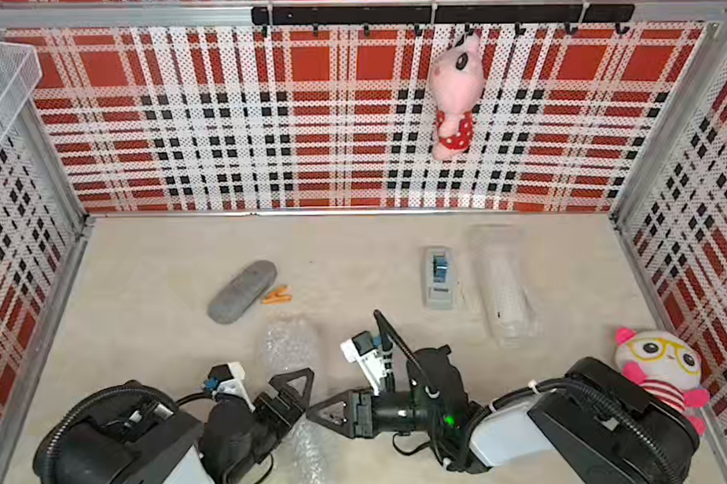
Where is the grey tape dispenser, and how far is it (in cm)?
(438, 263), 107.1 cm
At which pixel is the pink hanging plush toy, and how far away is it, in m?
(453, 85), 0.925 m
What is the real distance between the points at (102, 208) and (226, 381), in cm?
62.5
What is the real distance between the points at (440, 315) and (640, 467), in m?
0.590
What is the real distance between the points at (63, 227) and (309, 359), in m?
0.672
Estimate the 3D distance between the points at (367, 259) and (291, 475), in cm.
47.1
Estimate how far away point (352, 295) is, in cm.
109.9
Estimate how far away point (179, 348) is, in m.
1.038
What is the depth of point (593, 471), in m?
0.512
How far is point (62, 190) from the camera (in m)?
1.178
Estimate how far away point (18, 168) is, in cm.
107.0
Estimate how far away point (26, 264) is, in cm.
108.9
